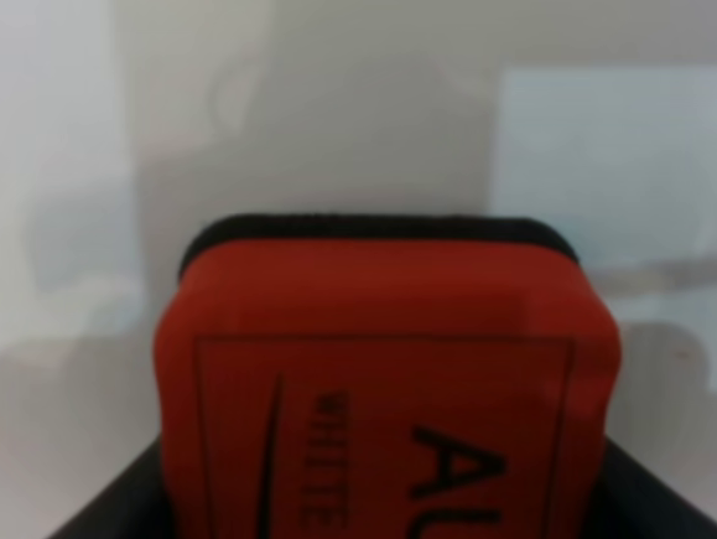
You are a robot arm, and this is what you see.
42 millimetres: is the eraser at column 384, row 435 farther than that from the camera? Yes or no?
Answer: Yes
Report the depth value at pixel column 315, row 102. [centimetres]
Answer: ~10.2 centimetres
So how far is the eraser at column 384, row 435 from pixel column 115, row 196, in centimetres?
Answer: ~5.1 centimetres
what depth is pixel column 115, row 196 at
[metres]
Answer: ~0.107 metres
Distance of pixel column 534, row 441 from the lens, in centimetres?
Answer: ~9.4 centimetres
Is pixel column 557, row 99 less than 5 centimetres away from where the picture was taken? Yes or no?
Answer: No
